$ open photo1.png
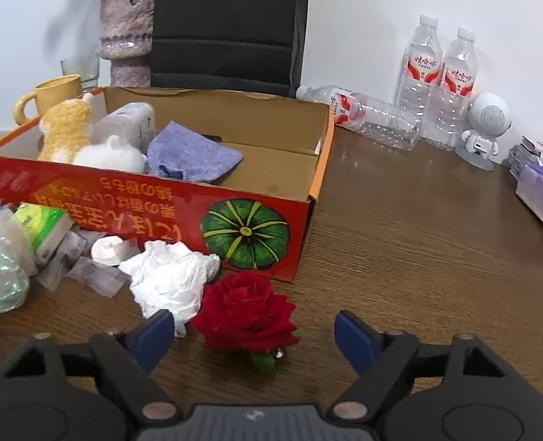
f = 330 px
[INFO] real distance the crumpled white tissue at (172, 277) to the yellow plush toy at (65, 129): 7.9 inches
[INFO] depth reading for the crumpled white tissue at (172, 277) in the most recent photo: 7.2 inches
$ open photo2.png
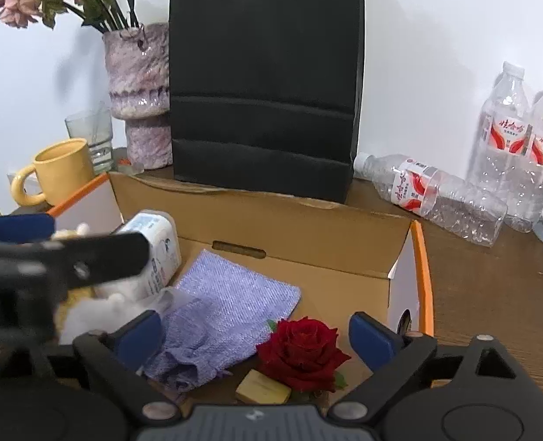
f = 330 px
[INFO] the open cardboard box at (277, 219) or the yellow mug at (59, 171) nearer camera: the open cardboard box
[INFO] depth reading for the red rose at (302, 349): 7.7 inches
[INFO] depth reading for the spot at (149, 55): 16.1 inches
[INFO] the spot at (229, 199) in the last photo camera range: 12.0 inches
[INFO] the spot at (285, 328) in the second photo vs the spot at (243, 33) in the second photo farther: the spot at (243, 33) in the second photo
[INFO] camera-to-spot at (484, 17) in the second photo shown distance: 12.0 inches
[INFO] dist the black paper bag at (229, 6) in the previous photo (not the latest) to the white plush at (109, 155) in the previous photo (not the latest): 13.1 inches
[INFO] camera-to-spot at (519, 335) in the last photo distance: 9.1 inches
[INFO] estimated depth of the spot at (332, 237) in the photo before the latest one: 11.0 inches
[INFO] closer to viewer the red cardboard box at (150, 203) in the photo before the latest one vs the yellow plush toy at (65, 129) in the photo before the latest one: the red cardboard box
